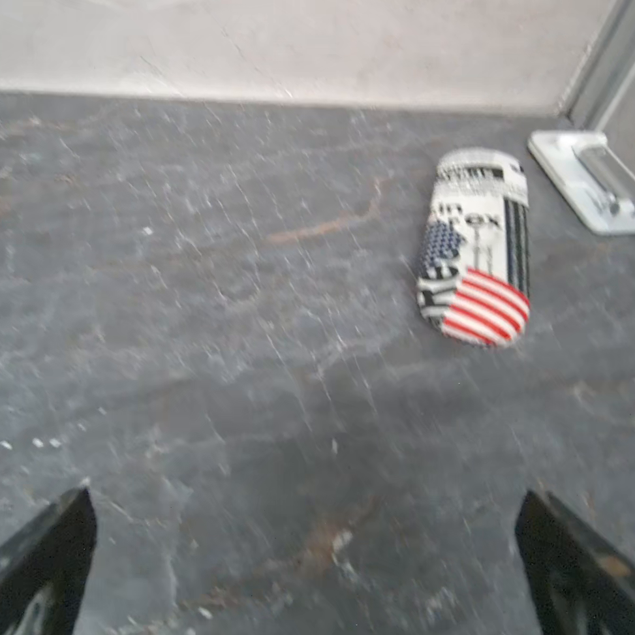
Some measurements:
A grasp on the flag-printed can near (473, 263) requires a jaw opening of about 5.7 cm.
